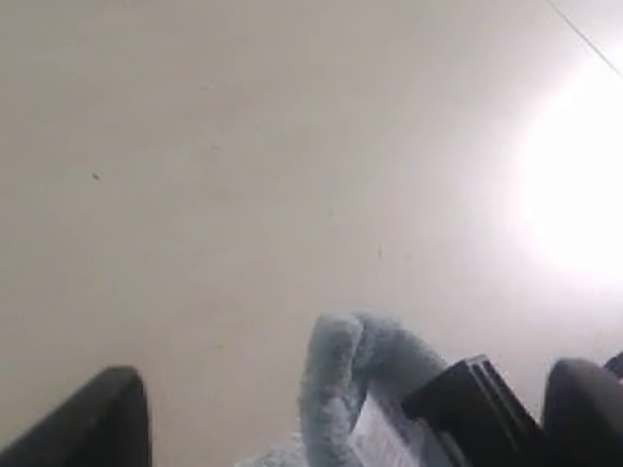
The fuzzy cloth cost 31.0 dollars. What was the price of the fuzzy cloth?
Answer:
The fuzzy cloth cost 31.0 dollars.
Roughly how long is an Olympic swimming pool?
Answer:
50 metres
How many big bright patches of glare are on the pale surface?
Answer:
There is one big bright patch of glare.
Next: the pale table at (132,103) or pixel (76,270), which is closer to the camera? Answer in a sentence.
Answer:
Pixel (76,270) is closer to the camera.
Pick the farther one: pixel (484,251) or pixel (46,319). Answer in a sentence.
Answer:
Pixel (484,251) lies farther out.
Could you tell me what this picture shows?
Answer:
A pale, smooth surface with a bright glare on the right, a fuzzy light blue-grey cloth-like item and a black object near the bottom, and blurry dark shapes at the lower corners.
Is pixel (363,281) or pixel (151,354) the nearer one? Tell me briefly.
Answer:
Pixel (151,354), by the look of it.
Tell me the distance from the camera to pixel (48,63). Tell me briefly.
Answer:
Approximately 17.9 inches.
